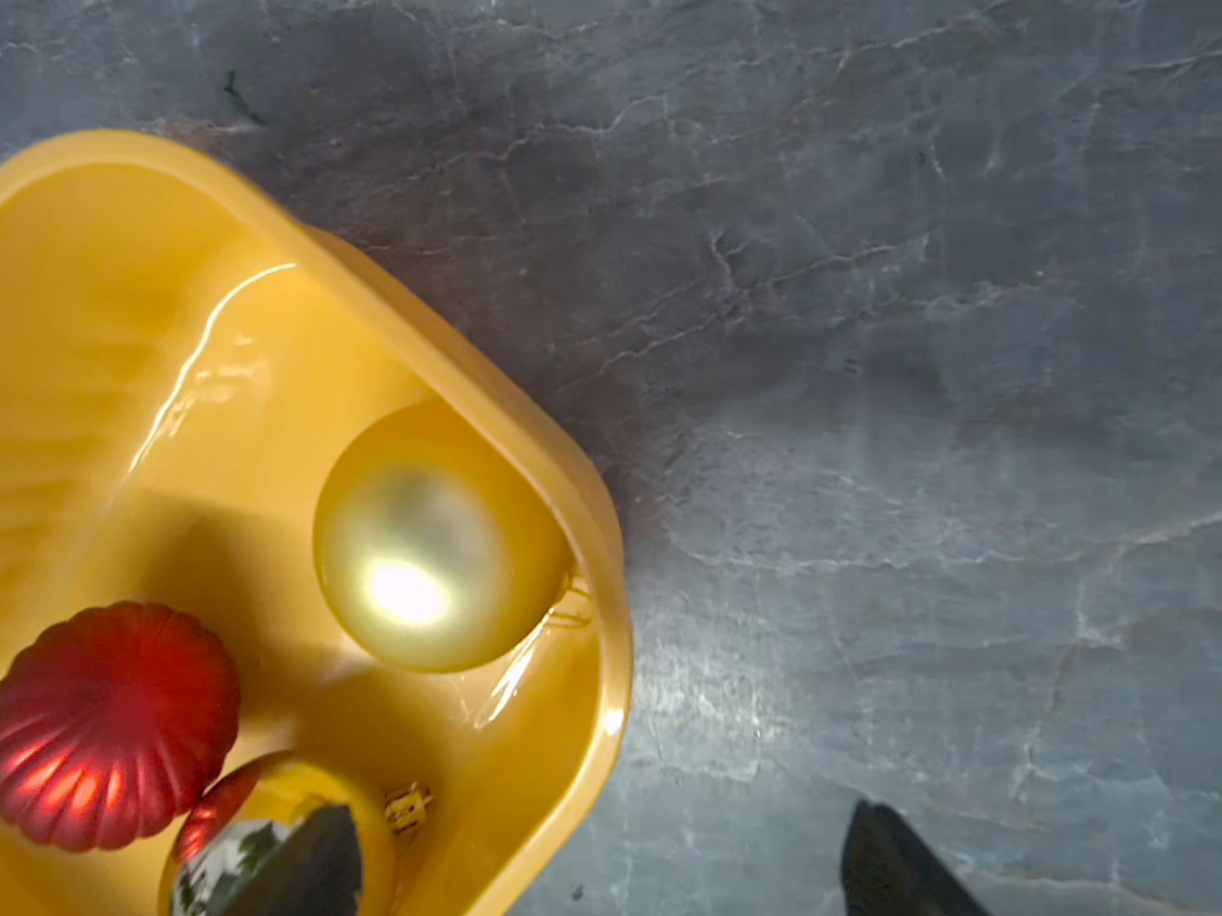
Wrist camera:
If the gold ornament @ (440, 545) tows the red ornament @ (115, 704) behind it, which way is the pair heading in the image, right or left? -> Right
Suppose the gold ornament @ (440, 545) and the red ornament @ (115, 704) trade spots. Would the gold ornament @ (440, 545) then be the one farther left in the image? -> Yes
